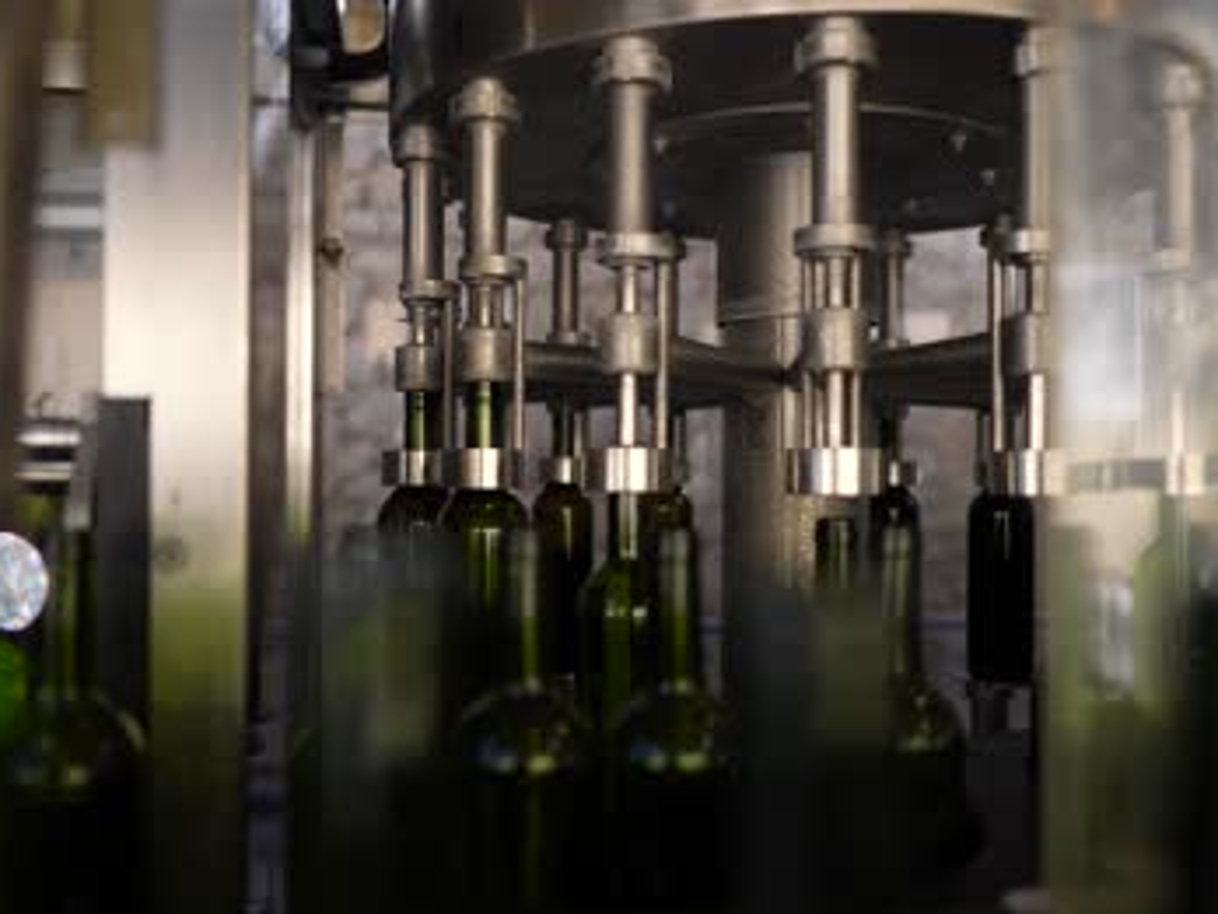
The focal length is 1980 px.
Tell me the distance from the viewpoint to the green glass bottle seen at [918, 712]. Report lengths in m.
1.348 m
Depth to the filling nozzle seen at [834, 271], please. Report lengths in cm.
142.4 cm
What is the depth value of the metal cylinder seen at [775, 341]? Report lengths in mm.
1746 mm
